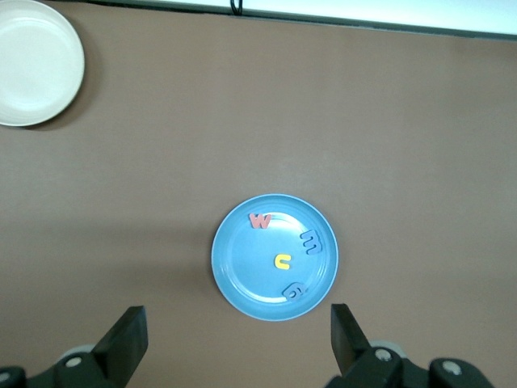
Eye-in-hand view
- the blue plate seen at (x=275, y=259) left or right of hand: right
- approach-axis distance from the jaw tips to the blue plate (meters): 0.326
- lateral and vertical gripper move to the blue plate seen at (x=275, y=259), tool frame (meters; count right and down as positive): [0.039, 0.080]
